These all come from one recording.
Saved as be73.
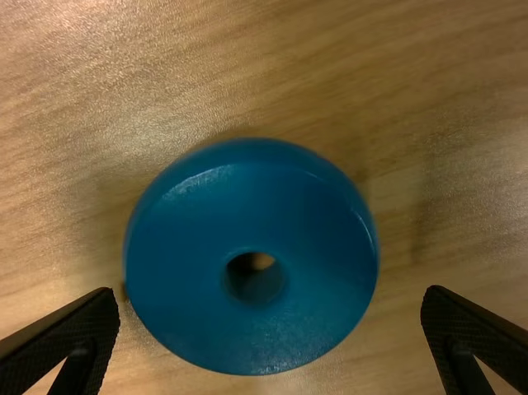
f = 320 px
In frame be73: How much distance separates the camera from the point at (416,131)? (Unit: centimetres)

Roughly 9 centimetres.

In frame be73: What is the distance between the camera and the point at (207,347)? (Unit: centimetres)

9 centimetres or so.

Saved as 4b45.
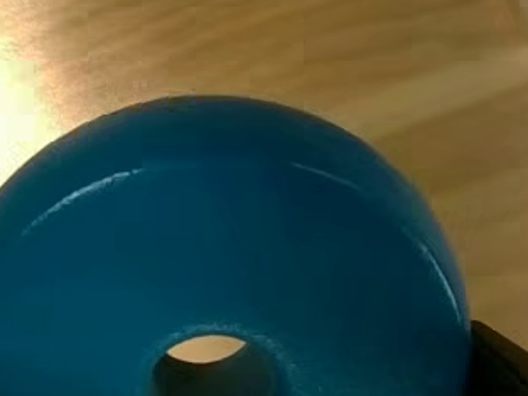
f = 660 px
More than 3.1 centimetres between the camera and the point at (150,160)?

yes

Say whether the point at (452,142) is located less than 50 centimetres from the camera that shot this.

yes

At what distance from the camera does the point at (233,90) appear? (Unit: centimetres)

About 19 centimetres.

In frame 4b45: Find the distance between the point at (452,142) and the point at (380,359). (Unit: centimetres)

Around 14 centimetres, point to point.

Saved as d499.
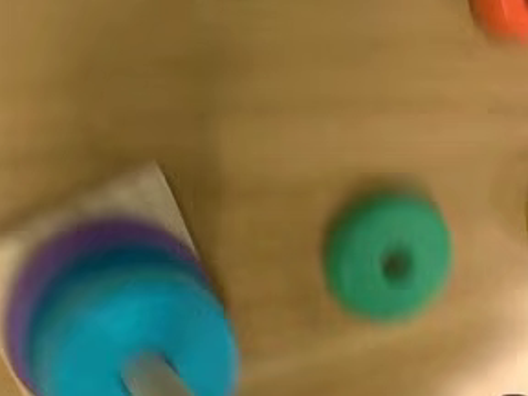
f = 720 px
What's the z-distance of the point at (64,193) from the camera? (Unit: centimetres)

About 27 centimetres from the camera.

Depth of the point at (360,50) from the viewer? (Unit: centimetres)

The point at (360,50) sits about 32 centimetres away.

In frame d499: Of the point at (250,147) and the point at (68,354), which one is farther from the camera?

The point at (250,147) is farther.

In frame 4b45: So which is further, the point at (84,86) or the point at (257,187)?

The point at (84,86).

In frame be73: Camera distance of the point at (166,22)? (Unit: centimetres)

Close to 8 centimetres.

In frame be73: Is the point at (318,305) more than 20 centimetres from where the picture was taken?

no

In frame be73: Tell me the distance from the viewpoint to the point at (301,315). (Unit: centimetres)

It's roughly 8 centimetres from the lens.

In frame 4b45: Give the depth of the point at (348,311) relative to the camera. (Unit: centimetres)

The depth is 8 centimetres.

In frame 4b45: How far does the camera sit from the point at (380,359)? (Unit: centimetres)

I'd say 8 centimetres.

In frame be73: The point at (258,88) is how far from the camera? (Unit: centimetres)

I'd estimate 8 centimetres.

